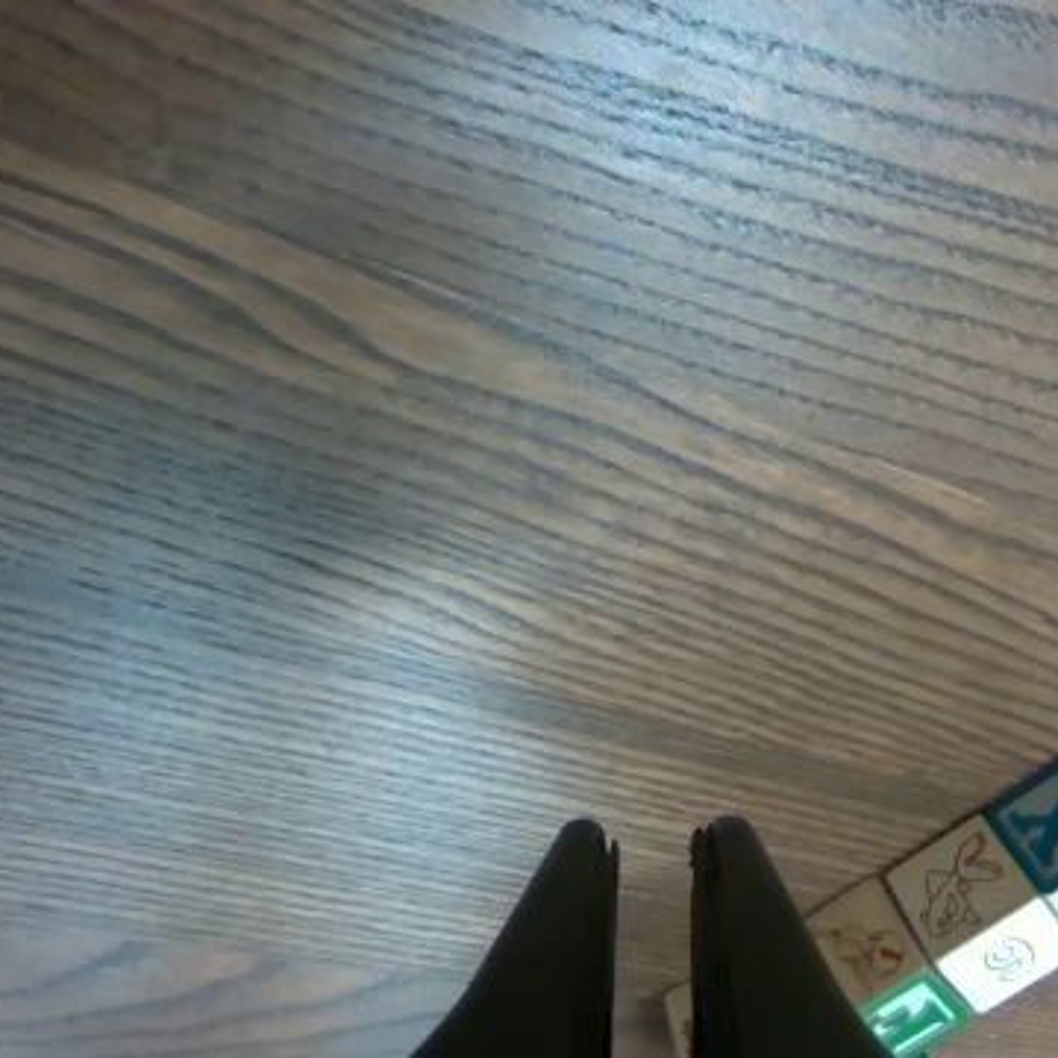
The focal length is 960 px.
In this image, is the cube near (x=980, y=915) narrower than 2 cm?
nope
